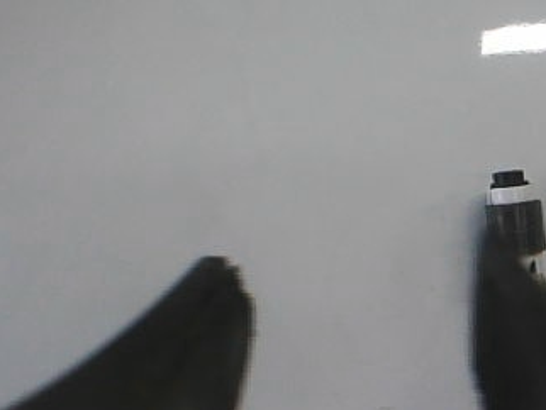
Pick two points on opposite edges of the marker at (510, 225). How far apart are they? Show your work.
Actual size ~ 2.2 cm
Opposite edges: (489, 228), (543, 221)
Apparent size = sqrt((543 - 489)**2 + (228 - 221)**2) = 54 px
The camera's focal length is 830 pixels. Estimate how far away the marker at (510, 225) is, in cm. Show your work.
Distance = focal length * actual size / apparent size = 830 * 2.2 / 54 = 33.8 cm
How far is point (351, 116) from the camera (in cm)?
36.5
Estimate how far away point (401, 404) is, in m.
0.367
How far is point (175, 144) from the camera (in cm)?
37.1
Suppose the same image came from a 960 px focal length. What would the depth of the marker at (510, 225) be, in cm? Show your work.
Distance = focal length * actual size / apparent size = 960 * 2.2 / 54 = 39.1 cm
